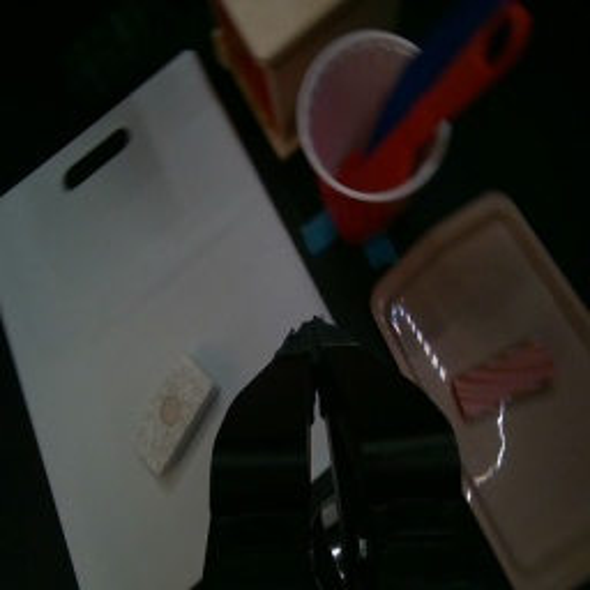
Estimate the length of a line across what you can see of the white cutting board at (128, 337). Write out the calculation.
Real size ≈ 29.0 cm
Endpoints: (19, 369), (311, 284)
Apparent size = √((311 - 19)² + (369 - 284)²) = 304 px
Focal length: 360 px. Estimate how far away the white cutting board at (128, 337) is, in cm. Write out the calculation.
Distance from the camera = focal length · real size / apparent size = 360 · 29.0 / 304 = 34.3 cm
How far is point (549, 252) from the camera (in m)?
0.32
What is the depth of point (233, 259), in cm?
35.0
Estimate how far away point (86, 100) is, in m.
0.39
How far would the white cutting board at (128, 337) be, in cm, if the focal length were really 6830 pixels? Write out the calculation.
Distance from the camera = focal length · real size / apparent size = 6830 · 29.0 / 304 = 651.5 cm
